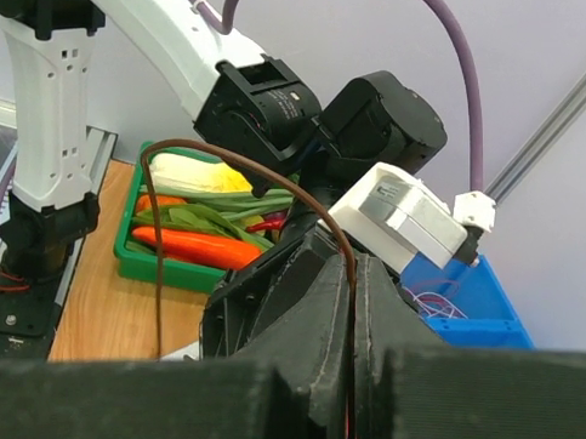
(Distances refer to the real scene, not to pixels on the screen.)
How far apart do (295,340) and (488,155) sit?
0.996 m

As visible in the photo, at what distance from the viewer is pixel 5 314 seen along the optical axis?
2.083 ft

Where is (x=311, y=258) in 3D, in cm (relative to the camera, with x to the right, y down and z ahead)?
(1.0, 1.9, 26.0)

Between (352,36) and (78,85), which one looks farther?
(352,36)

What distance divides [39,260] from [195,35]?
394 mm

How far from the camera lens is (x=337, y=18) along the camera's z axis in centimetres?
79.6

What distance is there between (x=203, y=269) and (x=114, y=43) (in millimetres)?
377

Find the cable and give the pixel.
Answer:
(157,261)

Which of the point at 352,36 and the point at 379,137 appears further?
the point at 352,36

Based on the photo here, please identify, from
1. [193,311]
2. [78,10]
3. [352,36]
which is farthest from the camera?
[352,36]

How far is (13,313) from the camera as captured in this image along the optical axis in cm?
63.9

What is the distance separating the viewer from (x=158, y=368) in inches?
1.40

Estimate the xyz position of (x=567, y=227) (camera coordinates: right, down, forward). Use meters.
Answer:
(0.483, 0.014, 0.868)

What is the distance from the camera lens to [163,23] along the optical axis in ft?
1.255

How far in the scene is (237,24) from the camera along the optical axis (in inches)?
31.47

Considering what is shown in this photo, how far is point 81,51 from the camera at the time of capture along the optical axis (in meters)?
0.503

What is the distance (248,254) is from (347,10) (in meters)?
0.399

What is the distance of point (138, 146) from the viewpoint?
94.8cm
